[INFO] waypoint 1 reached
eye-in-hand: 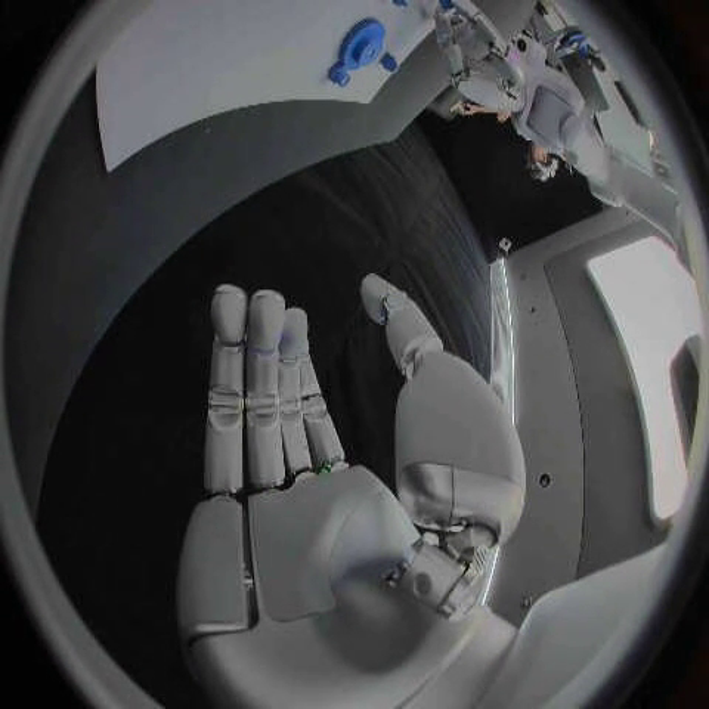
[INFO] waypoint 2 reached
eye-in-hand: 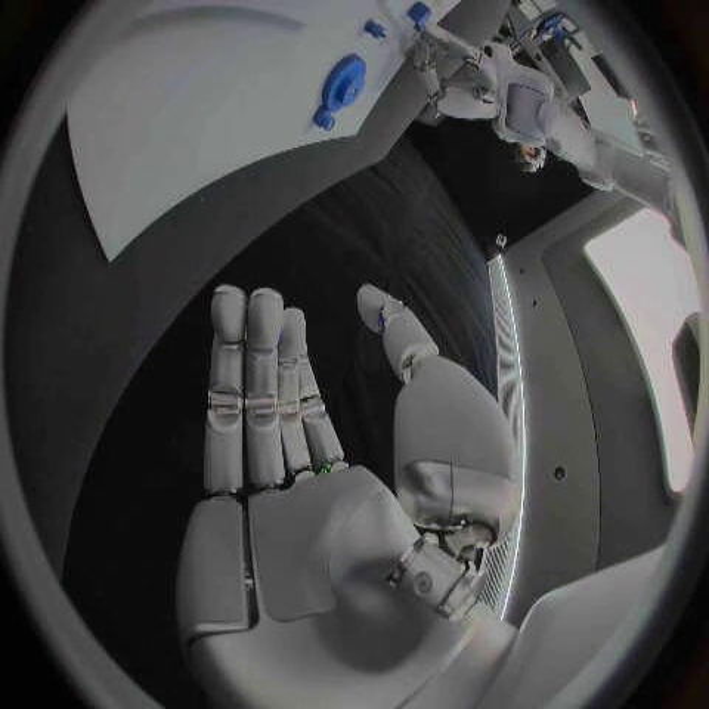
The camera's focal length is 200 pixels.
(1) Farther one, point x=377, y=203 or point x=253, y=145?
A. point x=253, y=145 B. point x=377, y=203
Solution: B
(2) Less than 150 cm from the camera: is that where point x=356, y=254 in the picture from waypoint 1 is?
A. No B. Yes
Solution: B
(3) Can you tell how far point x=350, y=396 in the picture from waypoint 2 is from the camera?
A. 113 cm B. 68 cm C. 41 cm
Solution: B
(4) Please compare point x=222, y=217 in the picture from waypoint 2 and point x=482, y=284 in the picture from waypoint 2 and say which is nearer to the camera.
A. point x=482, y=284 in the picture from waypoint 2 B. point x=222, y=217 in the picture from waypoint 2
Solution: B
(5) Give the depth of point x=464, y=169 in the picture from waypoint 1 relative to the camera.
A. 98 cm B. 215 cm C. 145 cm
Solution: B
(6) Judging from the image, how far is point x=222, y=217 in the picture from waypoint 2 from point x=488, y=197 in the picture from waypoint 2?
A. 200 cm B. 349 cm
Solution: B
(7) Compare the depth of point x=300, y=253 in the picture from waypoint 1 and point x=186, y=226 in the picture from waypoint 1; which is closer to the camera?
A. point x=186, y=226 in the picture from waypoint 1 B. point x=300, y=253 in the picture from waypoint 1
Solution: A
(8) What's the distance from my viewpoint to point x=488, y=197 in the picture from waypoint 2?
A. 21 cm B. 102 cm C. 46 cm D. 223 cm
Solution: D
